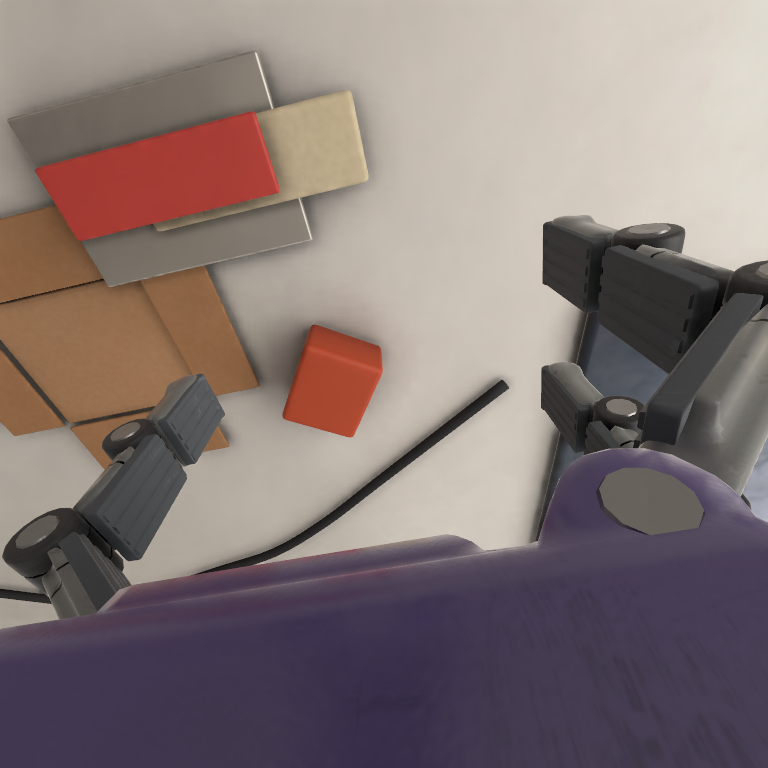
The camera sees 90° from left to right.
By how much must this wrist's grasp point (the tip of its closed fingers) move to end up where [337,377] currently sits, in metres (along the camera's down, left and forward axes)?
(0.004, 0.029, 0.131)

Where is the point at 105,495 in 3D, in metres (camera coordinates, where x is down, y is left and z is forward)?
(0.028, 0.070, 0.096)

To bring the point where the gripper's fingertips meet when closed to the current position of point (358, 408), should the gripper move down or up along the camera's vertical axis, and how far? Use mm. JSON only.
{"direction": "down", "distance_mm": 28}

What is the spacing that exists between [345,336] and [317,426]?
0.245 ft

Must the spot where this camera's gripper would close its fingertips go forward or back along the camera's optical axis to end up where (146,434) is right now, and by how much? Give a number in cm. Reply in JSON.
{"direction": "back", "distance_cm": 2.9}

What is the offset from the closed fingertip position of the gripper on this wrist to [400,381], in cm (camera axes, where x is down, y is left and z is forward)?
(0.7, -1.9, 18.4)

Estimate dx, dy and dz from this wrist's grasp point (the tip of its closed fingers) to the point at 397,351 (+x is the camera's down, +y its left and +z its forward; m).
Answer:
(-0.018, -0.016, 0.168)

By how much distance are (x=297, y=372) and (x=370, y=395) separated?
0.056 meters

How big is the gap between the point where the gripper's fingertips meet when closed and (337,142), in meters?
0.151

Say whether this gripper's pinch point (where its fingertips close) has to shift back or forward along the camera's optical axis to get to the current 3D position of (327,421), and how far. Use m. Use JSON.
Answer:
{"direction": "forward", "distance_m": 0.152}

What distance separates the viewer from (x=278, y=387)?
330 mm

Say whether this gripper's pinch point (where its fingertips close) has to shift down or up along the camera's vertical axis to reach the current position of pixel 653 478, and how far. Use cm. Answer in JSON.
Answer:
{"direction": "down", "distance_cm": 1.8}

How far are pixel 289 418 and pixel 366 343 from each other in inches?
3.32

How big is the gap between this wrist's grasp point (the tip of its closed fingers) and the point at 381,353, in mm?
156

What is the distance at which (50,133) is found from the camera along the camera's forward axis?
8.61 inches

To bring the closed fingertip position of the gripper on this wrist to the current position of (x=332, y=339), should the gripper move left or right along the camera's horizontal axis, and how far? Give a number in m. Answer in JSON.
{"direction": "left", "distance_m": 0.034}

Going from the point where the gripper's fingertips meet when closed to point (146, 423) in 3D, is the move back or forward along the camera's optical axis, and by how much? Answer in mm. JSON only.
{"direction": "back", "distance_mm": 26}

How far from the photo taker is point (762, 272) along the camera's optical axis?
62 mm

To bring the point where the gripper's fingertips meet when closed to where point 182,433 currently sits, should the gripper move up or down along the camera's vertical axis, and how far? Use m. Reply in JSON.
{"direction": "down", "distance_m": 0.025}

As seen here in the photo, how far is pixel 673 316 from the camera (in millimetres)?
72
